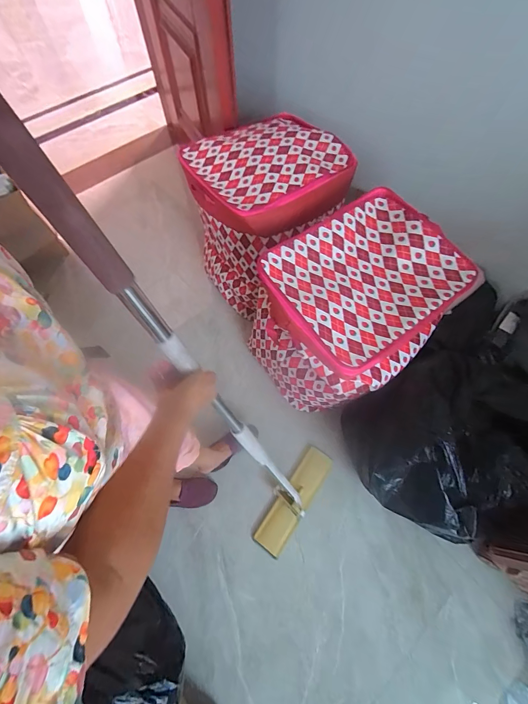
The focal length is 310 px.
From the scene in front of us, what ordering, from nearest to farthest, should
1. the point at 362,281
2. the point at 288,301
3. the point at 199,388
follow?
the point at 199,388 → the point at 288,301 → the point at 362,281

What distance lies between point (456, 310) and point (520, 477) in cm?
56.1

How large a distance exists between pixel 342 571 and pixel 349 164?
4.278ft

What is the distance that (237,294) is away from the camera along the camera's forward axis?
128.5 centimetres

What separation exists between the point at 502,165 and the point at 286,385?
33.42 inches

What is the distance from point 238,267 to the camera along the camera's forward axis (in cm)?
113.7

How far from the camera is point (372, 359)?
73.2 centimetres

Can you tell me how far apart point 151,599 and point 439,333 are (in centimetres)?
109.0

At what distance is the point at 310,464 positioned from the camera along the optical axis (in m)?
1.088

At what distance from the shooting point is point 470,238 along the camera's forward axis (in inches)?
43.02

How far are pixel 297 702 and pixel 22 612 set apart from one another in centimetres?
108.5

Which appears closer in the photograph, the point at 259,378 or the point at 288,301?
the point at 288,301

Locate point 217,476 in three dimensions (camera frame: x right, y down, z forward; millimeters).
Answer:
(-166, 443, 1110)

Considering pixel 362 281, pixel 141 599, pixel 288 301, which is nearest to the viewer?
pixel 141 599

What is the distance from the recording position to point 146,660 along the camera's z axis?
50.0 cm

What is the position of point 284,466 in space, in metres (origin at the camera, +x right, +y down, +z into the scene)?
(0.073, 0.409, 1.113)

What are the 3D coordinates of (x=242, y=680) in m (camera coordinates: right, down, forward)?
(-0.059, 0.908, 0.864)

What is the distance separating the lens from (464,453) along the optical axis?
833mm

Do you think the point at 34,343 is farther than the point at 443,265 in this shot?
No

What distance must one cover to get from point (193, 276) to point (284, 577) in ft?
4.085

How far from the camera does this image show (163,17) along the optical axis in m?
1.189

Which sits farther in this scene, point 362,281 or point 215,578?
point 215,578

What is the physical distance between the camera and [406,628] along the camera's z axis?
3.011ft
